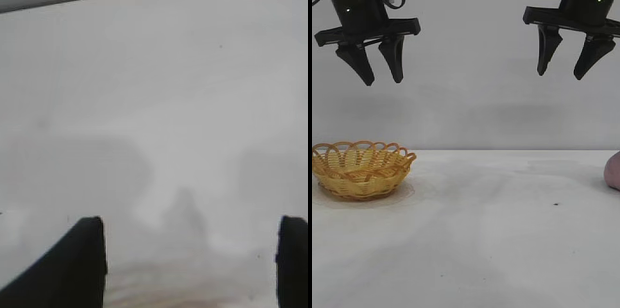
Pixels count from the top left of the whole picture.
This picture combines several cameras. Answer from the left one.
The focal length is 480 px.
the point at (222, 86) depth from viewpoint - 281 mm
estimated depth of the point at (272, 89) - 278 mm
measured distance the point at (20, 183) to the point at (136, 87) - 83 mm
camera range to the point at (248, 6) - 302 mm
